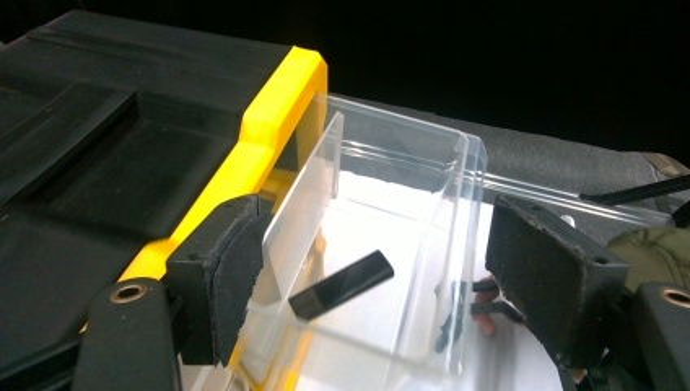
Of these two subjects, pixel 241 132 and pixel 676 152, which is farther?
pixel 676 152

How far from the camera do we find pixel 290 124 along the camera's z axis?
0.533 ft

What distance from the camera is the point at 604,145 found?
146.2cm

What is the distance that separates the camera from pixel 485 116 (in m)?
1.475

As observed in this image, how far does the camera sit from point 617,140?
56.43 inches

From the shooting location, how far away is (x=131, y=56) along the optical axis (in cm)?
17.2

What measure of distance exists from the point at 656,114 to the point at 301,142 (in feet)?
5.443

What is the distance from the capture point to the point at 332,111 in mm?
197

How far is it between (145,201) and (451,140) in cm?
14.5

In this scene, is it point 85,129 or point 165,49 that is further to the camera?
point 165,49

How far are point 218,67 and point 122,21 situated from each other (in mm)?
75

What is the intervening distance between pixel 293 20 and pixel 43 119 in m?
1.312

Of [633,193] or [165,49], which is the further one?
[633,193]

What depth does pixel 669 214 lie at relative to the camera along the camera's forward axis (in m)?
1.389

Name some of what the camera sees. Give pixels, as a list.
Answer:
- clear divider (305, 209)

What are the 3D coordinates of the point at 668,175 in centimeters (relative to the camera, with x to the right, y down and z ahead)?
(138.1, -8.9, 149.9)

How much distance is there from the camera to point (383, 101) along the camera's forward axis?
1.527m

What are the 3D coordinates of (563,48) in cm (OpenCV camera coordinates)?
(75.0, -50.7, 120.2)
